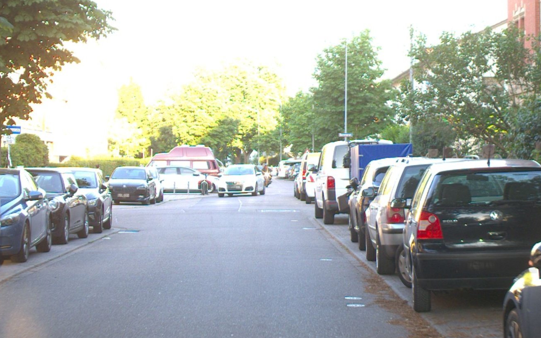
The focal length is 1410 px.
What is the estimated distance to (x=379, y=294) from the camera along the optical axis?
16119mm

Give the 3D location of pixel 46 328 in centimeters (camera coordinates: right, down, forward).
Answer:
(-205, 145, 1287)

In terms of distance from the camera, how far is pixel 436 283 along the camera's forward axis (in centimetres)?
1338

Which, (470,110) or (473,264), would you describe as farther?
(470,110)

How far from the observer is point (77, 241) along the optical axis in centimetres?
2638

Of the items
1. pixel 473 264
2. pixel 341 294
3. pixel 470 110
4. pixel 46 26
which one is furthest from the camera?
pixel 470 110

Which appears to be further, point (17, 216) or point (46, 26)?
point (46, 26)

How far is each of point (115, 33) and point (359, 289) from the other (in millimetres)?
17755

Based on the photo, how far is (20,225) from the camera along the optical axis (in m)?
20.8

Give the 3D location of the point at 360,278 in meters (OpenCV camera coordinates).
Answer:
(1.16, 1.41, 18.22)

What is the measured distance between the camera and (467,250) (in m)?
13.4

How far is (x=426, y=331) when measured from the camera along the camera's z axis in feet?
41.5

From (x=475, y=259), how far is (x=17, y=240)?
9.27 m

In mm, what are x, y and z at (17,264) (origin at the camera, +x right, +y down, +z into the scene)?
(-3727, 1390, 20800)

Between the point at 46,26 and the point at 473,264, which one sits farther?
the point at 46,26

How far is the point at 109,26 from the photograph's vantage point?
3263 centimetres

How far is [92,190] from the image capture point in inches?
1125

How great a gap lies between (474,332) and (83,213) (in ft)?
51.0

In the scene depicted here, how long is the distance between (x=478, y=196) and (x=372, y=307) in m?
1.82

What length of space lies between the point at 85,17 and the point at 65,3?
2.14ft

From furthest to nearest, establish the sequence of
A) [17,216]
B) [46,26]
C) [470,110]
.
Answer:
1. [470,110]
2. [46,26]
3. [17,216]

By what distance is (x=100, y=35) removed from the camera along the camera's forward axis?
109ft

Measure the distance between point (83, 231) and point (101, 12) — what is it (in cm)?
624
